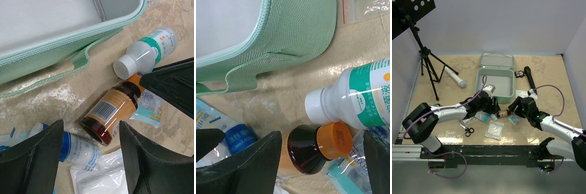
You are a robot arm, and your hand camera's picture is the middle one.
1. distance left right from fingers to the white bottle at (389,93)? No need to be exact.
Right 0.04 meters.
